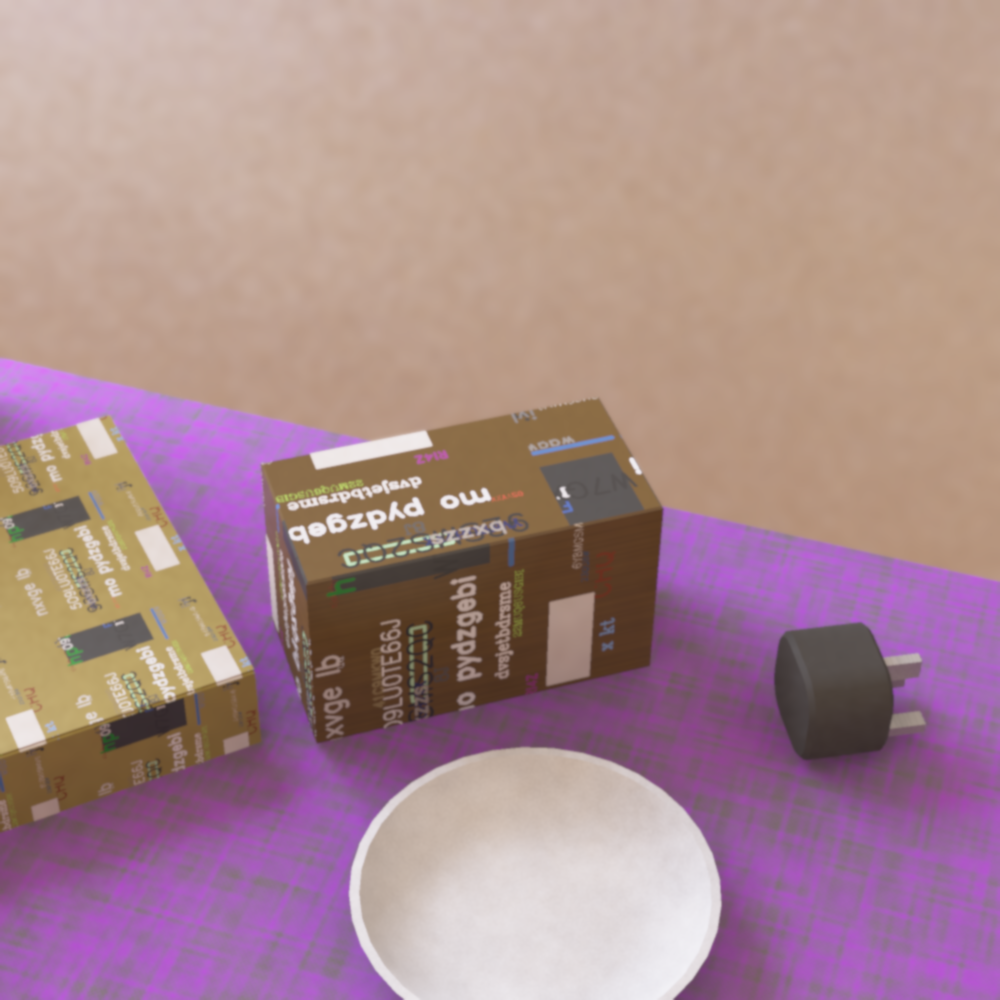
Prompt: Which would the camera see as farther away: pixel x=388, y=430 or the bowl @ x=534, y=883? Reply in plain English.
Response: Of pixel x=388, y=430 and the bowl @ x=534, y=883, the one with the larger depth is pixel x=388, y=430.

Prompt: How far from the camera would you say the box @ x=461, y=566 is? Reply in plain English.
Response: Measured from the camera, the box @ x=461, y=566 is 70.3cm away.

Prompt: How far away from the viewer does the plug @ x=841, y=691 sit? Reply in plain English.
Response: The plug @ x=841, y=691 appears at a camera distance of 71.1cm.

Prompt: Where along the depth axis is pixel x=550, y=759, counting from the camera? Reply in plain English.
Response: Pixel x=550, y=759 is at a depth of 70.7cm.

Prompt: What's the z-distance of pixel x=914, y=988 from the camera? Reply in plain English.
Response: From the look of it, pixel x=914, y=988 is 66.4cm from the camera.

